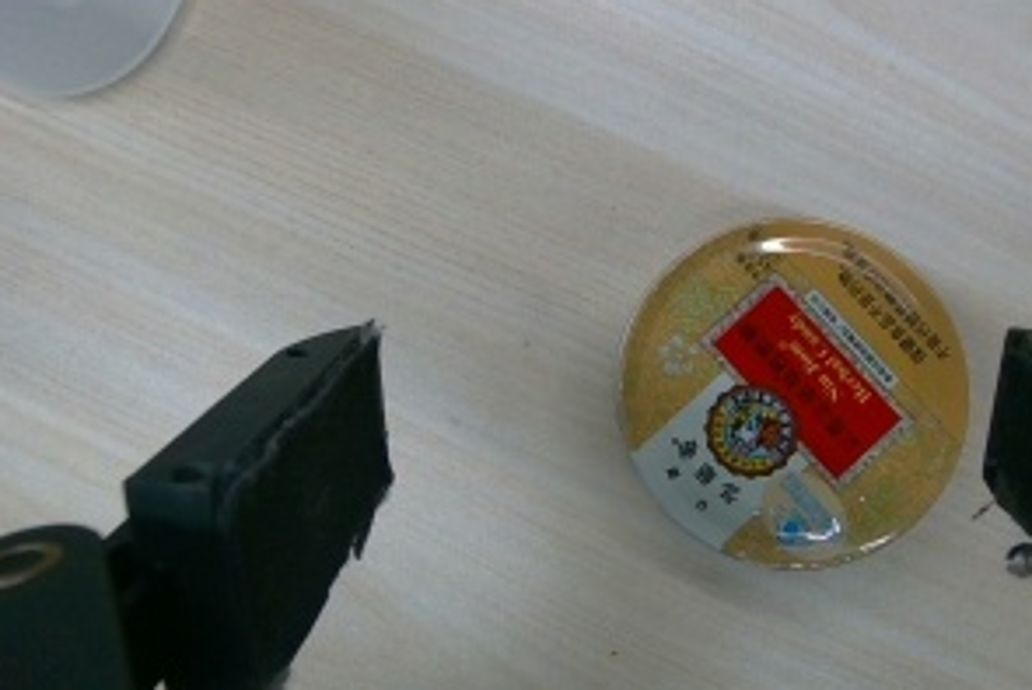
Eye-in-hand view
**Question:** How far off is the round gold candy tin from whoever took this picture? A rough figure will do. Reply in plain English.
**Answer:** 0.15 metres, roughly.

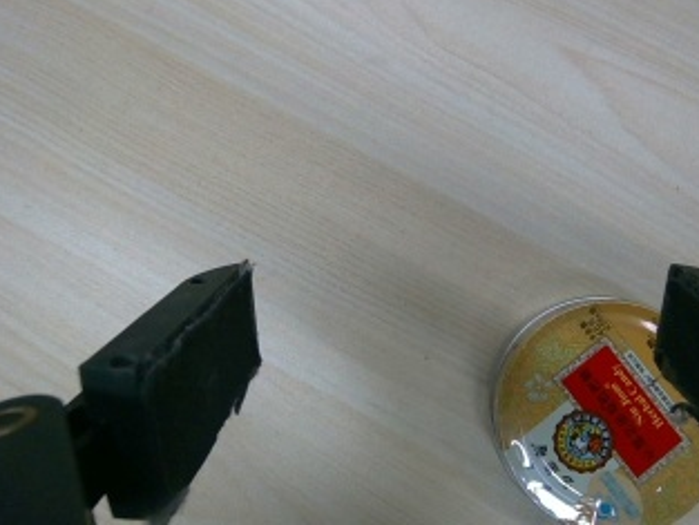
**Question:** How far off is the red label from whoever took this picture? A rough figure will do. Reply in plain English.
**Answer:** 0.14 metres, roughly.

